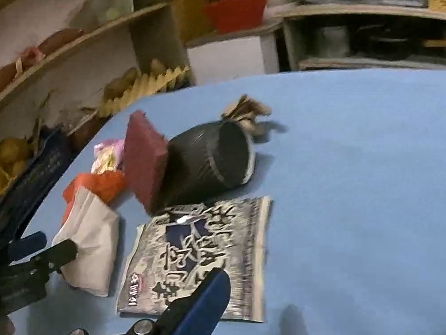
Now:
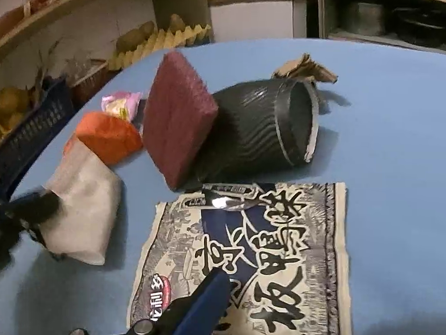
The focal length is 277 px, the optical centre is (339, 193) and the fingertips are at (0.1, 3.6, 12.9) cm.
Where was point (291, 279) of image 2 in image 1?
[218, 267]
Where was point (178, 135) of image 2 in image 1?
[145, 173]
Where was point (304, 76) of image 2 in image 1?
[245, 113]
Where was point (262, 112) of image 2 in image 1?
[201, 149]
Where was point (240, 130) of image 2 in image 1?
[188, 164]
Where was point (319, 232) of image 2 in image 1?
[242, 234]
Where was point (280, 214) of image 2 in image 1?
[216, 223]
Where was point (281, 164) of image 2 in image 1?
[221, 186]
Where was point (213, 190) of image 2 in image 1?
[172, 211]
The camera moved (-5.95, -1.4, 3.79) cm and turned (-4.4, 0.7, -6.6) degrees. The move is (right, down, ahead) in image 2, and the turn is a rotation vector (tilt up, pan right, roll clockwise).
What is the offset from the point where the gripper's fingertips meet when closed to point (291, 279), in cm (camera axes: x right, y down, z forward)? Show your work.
Match in image 1: (218, 267)
Lens distortion: too large to triangulate
Estimated depth ≈ 12.1 cm
Right of the camera ≈ -2.2 cm
Down from the camera ≈ 3.9 cm
From the fingertips = (right, down, depth) - fingertips = (-2.2, 3.9, 12.1) - (0.1, 3.6, 12.9) = (-2.3, 0.3, -0.8) cm
If I closed now, would that point be between the fingertips? maybe
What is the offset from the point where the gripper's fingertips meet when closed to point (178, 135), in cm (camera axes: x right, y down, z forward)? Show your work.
Match in image 1: (145, 173)
Lens distortion: too large to triangulate
Estimated depth ≈ 13.9 cm
Right of the camera ≈ -9.4 cm
Down from the camera ≈ -3.4 cm
From the fingertips = (right, down, depth) - fingertips = (-9.4, -3.4, 13.9) - (0.1, 3.6, 12.9) = (-9.5, -7.0, 1.0) cm
If I closed now, would that point be between the fingertips? no
